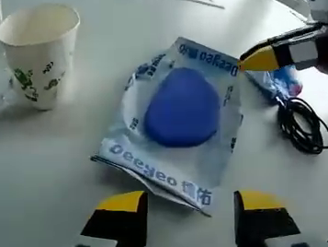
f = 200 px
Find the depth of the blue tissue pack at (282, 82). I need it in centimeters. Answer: 28.7 cm
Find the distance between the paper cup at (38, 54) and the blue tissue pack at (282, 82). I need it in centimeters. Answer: 34.5 cm
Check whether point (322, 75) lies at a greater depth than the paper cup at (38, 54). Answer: Yes
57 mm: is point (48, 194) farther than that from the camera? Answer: Yes
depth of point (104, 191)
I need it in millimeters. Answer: 141 mm
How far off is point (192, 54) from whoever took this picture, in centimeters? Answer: 24.6 cm
